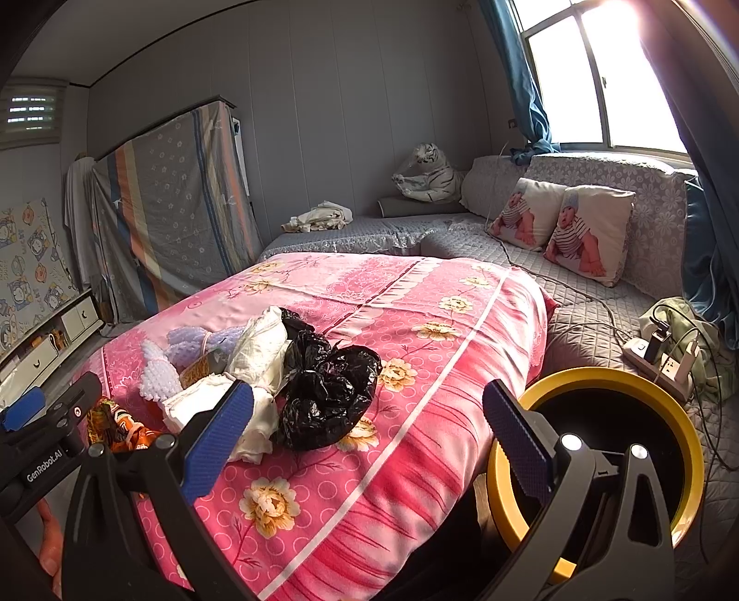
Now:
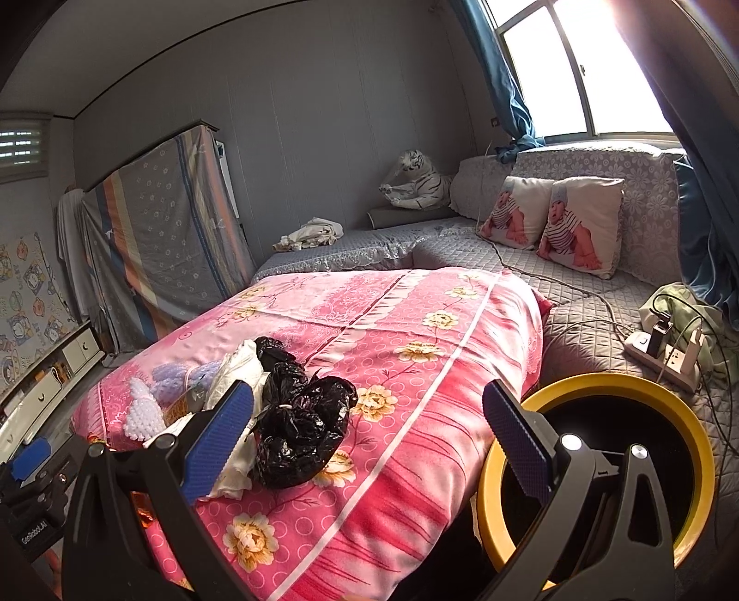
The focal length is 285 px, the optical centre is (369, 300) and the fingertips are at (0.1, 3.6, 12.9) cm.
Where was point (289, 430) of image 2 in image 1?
[318, 392]
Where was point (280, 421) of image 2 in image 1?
[309, 384]
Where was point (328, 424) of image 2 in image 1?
[357, 388]
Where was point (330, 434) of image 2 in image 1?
[360, 397]
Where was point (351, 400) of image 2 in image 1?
[377, 368]
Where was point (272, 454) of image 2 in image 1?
[301, 415]
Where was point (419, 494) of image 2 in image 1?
[438, 461]
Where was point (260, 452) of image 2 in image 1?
[288, 413]
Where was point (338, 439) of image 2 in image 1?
[367, 403]
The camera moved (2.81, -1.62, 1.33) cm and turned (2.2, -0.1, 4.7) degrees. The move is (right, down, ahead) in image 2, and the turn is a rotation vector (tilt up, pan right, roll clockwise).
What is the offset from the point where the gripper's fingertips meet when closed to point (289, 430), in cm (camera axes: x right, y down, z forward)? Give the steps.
Match in image 1: (318, 392)
Lens distortion: too large to triangulate
Depth ~ 19.2 cm
Right of the camera ~ -6.0 cm
Down from the camera ~ 9.7 cm
From the fingertips = (right, down, depth) - fingertips = (-6.0, 9.7, 19.2) - (0.1, 3.6, 12.9) = (-6.1, 6.1, 6.3) cm
Between the fingers? no
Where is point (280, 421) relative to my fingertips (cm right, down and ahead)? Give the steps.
Match in image 1: (309, 384)
Lens distortion: too large to triangulate
Depth ~ 20.1 cm
Right of the camera ~ -7.0 cm
Down from the camera ~ 9.5 cm
From the fingertips = (right, down, depth) - fingertips = (-7.0, 9.5, 20.1) - (0.1, 3.6, 12.9) = (-7.1, 5.9, 7.2) cm
Between the fingers? no
